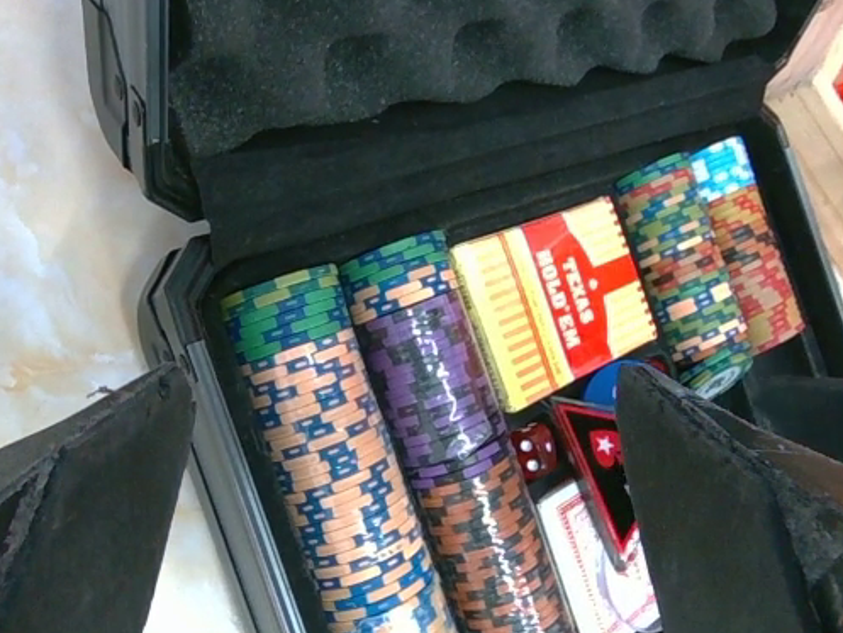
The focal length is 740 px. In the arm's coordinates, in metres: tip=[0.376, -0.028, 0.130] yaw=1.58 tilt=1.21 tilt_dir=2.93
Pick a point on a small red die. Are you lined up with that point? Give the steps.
Small red die: pixel (531, 440)
Where the gripper would land if lowered straight down: (274, 419)
Gap right in the picture ≈ 0.108 m
Gap up in the picture ≈ 0.000 m
Picture right, in the arm's axes = (cos(yaw), sin(yaw)) = (cos(1.58), sin(1.58)) = (-0.009, 1.000)
Picture up, in the arm's axes = (-sin(yaw), cos(yaw)) = (-1.000, -0.009)
Move = gap right × picture right + gap up × picture up = 0.108 × (-0.009, 1.000) + 0.000 × (-1.000, -0.009) = (-0.001, 0.108) m
Goal = tip + move = (0.376, -0.028) + (-0.001, 0.108) = (0.375, 0.080) m
Length of the move = √((-0.001)² + 0.108²) = 0.108 m
Lined up (within 0.02 m)? 0.108 ≥ 0.02, so no
